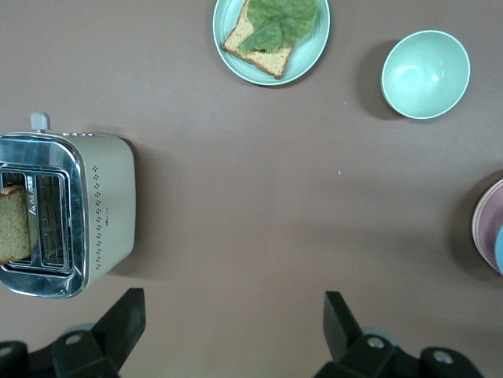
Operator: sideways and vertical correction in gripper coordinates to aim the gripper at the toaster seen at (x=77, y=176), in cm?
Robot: left by 24 centimetres; up by 6 centimetres
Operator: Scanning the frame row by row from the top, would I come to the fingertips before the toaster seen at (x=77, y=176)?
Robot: no
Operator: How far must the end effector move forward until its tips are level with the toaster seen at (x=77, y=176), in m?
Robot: about 0.27 metres
